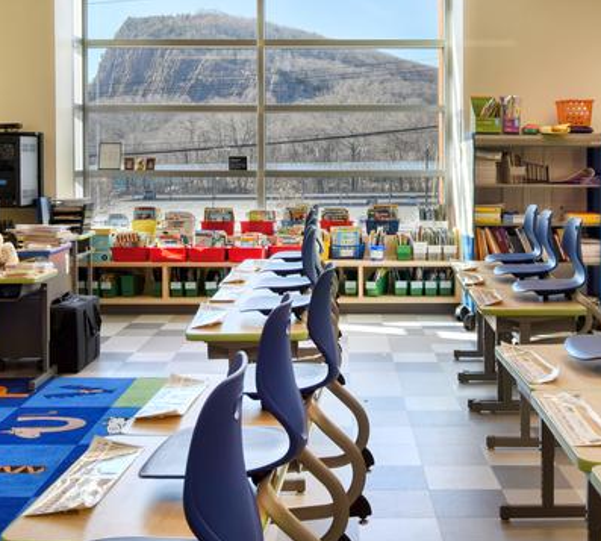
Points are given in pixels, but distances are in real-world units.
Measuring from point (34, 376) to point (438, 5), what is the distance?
19.9ft

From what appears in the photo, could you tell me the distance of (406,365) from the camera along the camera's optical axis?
27.3 feet

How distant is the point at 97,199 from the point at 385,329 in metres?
3.61

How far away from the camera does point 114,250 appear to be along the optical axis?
1140cm

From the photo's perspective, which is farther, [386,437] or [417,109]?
[417,109]

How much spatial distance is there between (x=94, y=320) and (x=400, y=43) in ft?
15.9

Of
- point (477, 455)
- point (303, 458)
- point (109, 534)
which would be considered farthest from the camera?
point (477, 455)

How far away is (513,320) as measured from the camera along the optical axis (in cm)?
603

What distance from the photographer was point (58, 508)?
238 centimetres

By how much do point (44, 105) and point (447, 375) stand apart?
538 cm

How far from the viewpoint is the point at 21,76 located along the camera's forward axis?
11.4 metres

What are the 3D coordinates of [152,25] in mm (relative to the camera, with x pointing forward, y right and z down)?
(11951, -1479, -2457)

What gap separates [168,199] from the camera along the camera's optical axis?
12021mm

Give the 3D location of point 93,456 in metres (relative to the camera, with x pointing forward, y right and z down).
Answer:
(2.80, -0.49, 0.45)

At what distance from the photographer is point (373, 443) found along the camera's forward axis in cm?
604

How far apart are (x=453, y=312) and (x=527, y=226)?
2.37 metres

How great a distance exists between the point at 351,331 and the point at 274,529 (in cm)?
599

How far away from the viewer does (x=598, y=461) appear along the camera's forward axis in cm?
268

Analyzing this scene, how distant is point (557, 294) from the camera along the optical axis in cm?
605

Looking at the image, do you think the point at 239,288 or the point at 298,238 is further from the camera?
the point at 298,238

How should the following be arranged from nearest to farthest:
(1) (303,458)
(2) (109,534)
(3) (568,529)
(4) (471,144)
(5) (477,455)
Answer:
(2) (109,534) → (1) (303,458) → (3) (568,529) → (5) (477,455) → (4) (471,144)

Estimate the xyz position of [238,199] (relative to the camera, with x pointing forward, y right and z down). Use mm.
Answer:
(11966, -625, -719)

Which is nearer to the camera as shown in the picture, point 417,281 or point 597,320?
point 597,320
